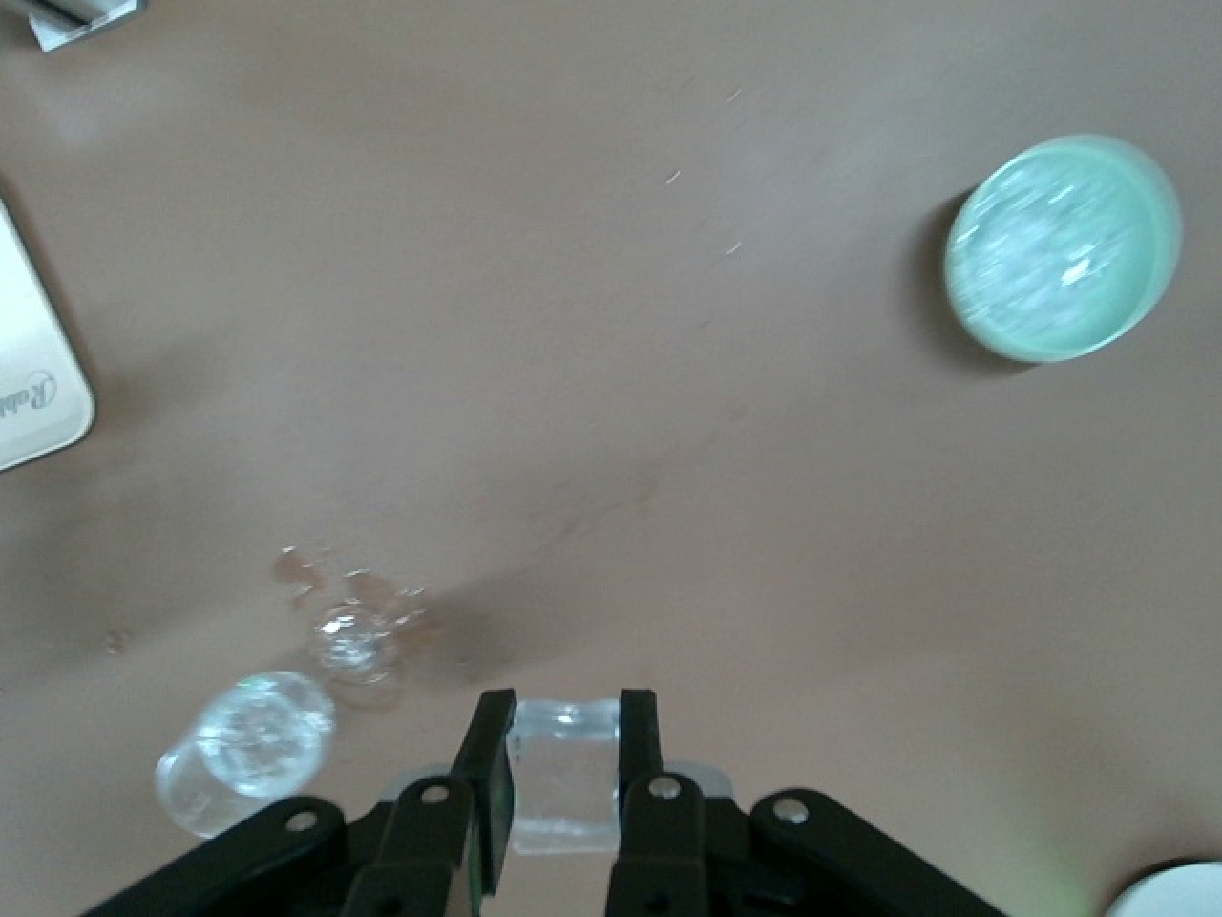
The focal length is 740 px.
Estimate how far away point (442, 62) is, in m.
0.52
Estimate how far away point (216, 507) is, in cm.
59.8
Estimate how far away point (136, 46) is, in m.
0.54
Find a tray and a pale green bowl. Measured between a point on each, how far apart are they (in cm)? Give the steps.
Tray: pixel (29, 363), depth: about 58.1 cm
Pale green bowl: pixel (967, 287), depth: about 49.8 cm
Difference in the image plane: about 70.5 cm
Depth difference = 58.1 - 49.8 = 8.3 cm
Distance = sqrt(difference in the image plane^2 + depth difference^2) = sqrt(70.5^2 + 8.3^2) = 71.0 cm
